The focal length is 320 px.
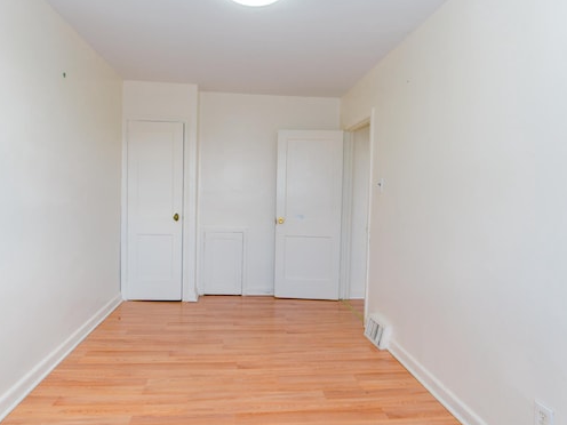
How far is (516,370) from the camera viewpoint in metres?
1.52

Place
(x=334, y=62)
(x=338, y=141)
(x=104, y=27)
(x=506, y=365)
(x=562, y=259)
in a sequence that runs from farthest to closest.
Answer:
(x=338, y=141)
(x=334, y=62)
(x=104, y=27)
(x=506, y=365)
(x=562, y=259)

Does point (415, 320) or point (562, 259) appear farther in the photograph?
point (415, 320)

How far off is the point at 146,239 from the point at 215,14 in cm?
238

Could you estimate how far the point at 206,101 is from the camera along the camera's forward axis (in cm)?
365

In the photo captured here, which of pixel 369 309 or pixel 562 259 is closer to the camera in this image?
pixel 562 259

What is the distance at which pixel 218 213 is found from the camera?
3.78 meters

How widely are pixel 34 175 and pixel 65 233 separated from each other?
20.9 inches

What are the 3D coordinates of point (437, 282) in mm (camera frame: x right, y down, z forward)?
(929, 425, 2041)

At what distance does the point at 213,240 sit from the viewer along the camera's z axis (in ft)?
12.4

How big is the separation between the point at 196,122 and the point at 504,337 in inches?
122

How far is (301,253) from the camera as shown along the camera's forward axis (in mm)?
3755

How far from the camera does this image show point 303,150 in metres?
3.64

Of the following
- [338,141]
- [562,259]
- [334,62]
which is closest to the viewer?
[562,259]

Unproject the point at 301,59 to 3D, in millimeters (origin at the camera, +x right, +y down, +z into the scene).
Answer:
(143, -1310, 2710)

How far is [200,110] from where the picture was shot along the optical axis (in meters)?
3.65

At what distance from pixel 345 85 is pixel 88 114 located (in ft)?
8.13

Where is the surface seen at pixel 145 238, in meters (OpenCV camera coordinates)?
(-1.52, 0.28, 3.42)

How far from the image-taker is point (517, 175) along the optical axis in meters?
1.49

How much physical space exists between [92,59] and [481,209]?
299 cm

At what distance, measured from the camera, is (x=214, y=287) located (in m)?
3.82

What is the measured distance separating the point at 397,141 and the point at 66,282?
106 inches

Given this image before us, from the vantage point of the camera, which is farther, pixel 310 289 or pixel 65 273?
pixel 310 289
